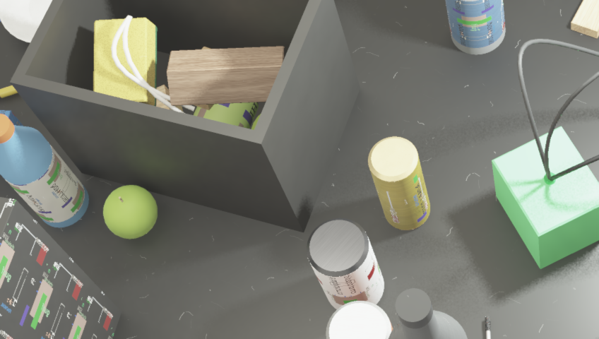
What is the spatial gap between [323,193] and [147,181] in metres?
0.21

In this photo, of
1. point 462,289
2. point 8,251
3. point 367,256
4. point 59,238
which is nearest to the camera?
point 8,251

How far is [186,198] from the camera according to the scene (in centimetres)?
144.0

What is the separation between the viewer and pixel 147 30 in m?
1.36

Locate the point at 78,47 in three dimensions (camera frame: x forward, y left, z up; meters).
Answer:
(1.394, 0.256, 0.141)

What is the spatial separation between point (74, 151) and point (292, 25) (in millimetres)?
304

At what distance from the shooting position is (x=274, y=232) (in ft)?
4.61

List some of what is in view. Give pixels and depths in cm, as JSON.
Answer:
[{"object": "bolt", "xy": [487, 328], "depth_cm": 129.5}]

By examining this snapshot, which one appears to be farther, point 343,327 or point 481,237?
point 481,237

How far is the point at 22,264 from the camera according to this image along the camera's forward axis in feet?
3.82

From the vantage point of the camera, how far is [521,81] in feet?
3.86

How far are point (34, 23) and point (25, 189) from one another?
0.33 meters

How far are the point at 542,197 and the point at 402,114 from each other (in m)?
0.25

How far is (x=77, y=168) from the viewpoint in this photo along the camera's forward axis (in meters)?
1.50

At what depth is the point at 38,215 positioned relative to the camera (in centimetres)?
145.1

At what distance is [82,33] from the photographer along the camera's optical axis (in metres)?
1.40

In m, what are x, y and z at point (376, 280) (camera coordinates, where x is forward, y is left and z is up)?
(1.299, -0.083, -0.120)
